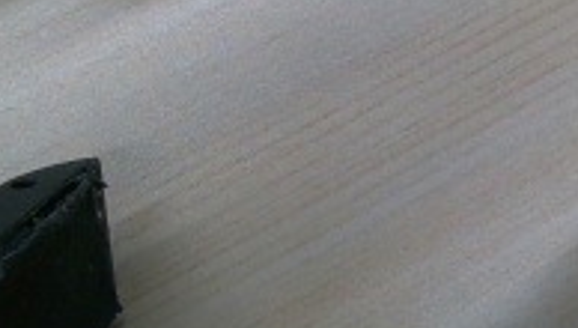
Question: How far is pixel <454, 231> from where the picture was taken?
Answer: Roughly 10.5 centimeters

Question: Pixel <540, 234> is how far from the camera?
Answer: Roughly 10.4 centimeters

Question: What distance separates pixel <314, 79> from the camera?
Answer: Roughly 11.1 centimeters

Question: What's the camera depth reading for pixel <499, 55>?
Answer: Roughly 11.0 centimeters

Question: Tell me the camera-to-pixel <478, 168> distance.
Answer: Roughly 10.6 centimeters

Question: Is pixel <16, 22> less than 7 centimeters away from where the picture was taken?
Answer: No

